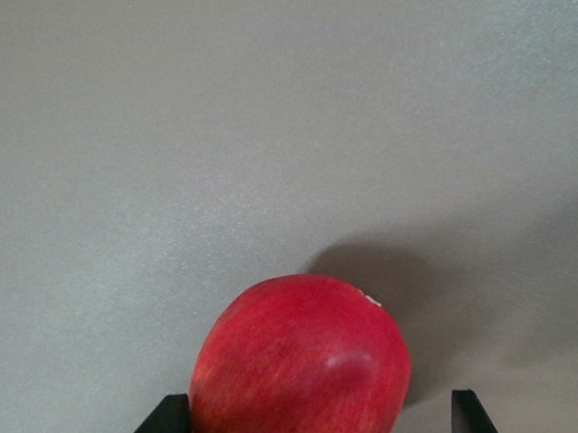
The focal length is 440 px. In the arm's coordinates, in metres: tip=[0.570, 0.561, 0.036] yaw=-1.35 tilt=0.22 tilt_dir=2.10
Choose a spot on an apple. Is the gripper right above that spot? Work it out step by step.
Apple: at (297, 385)
Spot straight below the gripper: (323, 399)
Offset right in the image: about 0.002 m
Offset up in the image: about 0.024 m
Image right, in the arm's axes = (cos(yaw), sin(yaw)) = (cos(-1.35), sin(-1.35)) = (0.219, -0.976)
Image up, in the arm's axes = (-sin(yaw), cos(yaw)) = (0.976, 0.219)
Move = offset right * image right + offset up * image up = 0.002 * (0.219, -0.976) + 0.024 * (0.976, 0.219) = (0.024, 0.003) m
Target = tip + move = (0.570, 0.561) + (0.024, 0.003) = (0.594, 0.564) m
Length of the move = sqrt(0.024^2 + 0.003^2) = 0.024 m
Lined up (within 0.02 m)? 0.024 >= 0.02, so no
